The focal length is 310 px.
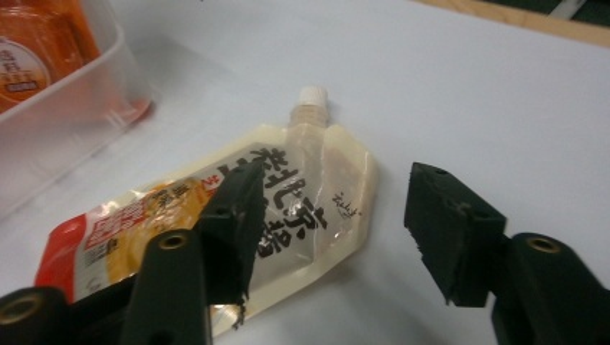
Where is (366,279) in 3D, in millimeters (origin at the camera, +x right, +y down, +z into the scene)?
(26, 45, 132)

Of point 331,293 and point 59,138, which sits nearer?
point 331,293

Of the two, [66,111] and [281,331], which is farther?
[66,111]

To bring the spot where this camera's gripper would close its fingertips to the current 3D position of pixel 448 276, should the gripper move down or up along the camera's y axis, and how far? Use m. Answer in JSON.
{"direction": "down", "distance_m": 0.019}

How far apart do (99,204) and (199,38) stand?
0.167 m

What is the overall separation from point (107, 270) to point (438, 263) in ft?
0.423

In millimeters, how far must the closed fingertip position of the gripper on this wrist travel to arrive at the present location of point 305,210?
34

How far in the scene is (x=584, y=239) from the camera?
5.02 inches

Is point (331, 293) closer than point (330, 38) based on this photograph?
Yes

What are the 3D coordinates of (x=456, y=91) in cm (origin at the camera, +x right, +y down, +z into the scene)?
(9.1, -4.8, 18.6)

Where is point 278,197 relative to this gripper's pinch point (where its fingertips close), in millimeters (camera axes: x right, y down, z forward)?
(-21, 6, 35)

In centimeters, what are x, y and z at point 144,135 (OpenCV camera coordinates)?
(-10.5, -2.4, 20.5)

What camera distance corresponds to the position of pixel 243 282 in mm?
77

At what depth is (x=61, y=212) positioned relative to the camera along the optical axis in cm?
17.8

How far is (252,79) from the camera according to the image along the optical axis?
22.2 cm

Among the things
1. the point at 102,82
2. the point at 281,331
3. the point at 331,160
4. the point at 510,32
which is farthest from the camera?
the point at 510,32

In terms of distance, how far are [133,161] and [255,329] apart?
0.130 meters

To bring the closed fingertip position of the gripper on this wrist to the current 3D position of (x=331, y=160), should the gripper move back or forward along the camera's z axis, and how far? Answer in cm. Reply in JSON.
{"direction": "forward", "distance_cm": 4.3}

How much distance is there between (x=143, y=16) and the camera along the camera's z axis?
30.9cm

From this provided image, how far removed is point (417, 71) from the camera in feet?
0.660

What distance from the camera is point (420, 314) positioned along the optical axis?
12.1 centimetres

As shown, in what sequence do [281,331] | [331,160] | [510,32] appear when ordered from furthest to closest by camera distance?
[510,32] > [331,160] > [281,331]

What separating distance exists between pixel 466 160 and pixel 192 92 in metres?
0.183

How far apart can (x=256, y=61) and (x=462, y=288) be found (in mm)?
209

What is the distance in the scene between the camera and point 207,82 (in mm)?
228

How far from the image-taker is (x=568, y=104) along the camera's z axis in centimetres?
16.8

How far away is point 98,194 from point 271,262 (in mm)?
121
